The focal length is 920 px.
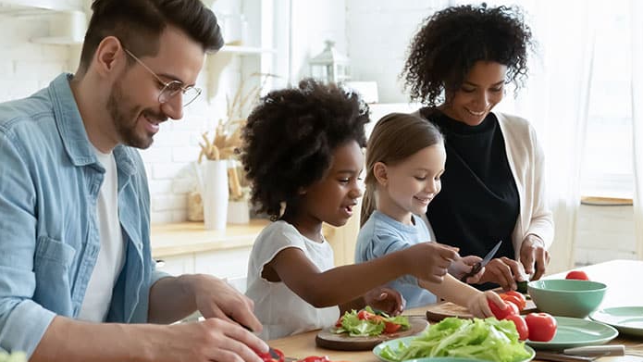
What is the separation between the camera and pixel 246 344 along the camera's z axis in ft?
4.97

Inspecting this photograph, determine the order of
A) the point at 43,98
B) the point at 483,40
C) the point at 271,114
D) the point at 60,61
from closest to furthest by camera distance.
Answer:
the point at 43,98
the point at 271,114
the point at 483,40
the point at 60,61

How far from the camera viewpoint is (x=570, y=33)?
459 centimetres

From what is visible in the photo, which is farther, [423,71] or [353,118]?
[423,71]

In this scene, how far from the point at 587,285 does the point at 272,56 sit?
9.97 ft

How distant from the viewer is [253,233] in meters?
4.30

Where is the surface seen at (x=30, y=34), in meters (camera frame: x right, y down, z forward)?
(-1.28, -0.64, 4.03)

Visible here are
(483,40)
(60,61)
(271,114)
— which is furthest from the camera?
(60,61)

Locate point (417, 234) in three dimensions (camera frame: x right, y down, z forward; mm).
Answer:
(262, 146, 2517)

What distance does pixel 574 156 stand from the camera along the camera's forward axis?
458 cm

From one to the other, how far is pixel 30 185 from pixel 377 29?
403cm

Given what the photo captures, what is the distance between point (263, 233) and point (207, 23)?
23.7 inches

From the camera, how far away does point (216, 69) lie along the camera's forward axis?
4697mm

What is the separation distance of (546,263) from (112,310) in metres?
1.27

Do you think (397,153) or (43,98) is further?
(397,153)

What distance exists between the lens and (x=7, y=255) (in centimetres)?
151

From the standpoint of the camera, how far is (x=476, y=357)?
5.12ft

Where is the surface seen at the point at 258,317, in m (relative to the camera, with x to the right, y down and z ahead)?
(-0.15, 0.33, 2.21)

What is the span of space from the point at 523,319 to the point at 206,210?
2738mm

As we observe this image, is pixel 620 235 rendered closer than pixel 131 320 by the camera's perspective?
No

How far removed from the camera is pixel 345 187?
2.25 meters

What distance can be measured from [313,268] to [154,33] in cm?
64

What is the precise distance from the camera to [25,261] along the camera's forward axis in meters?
1.55
